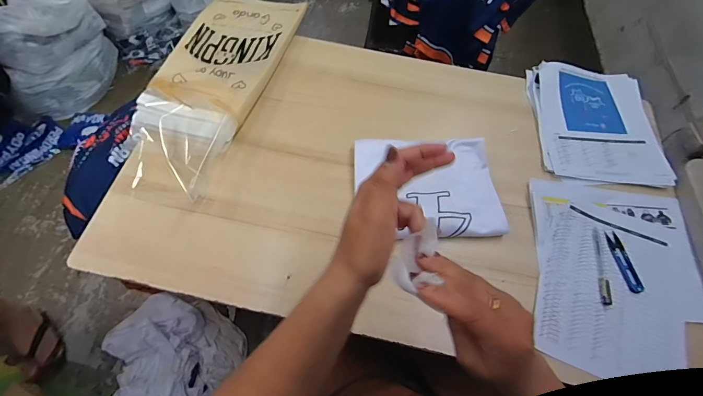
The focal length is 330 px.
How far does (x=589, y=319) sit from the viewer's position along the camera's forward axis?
0.503 metres

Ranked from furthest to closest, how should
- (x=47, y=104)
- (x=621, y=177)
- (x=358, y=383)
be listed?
(x=47, y=104) → (x=621, y=177) → (x=358, y=383)

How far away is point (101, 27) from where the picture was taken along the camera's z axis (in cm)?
150.1

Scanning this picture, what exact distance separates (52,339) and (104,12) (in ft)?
4.778

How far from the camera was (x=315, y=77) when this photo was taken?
2.279 ft

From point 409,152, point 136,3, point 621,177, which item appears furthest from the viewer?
point 136,3

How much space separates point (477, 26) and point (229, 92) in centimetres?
79.4

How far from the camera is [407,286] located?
0.257m

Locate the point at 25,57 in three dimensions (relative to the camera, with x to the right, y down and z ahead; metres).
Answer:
(-1.266, -0.547, 1.285)

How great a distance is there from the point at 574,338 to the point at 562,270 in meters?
0.104

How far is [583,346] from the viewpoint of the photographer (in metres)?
0.486

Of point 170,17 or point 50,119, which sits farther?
point 170,17

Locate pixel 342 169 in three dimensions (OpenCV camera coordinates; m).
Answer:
(-0.016, -0.052, 0.597)

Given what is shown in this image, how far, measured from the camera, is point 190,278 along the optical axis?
1.683 ft

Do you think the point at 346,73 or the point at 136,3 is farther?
the point at 136,3

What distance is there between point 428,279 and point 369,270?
0.047 meters

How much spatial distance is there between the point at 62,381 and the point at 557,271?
1.320m

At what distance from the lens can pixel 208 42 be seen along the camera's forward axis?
704mm

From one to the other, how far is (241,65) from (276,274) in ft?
1.395

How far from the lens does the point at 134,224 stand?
546mm

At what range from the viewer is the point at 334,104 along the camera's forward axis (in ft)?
2.239

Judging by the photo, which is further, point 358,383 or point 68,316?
point 68,316

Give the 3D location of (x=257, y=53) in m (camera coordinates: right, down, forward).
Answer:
(-0.196, -0.301, 0.686)
